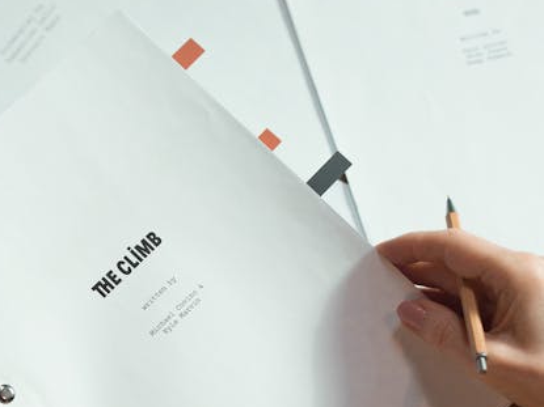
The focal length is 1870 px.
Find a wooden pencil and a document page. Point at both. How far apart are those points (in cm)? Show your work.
Wooden pencil: pixel (468, 301), depth: about 97.0 cm
Document page: pixel (178, 331), depth: about 97.2 cm
Offset in the image plane: about 15.1 cm
Depth offset = 97.2 - 97.0 = 0.2 cm
Distance = sqrt(offset in the image plane^2 + depth offset^2) = sqrt(15.1^2 + 0.2^2) = 15.1 cm
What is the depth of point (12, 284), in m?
0.96
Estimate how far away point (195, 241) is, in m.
0.98
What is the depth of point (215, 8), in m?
1.11
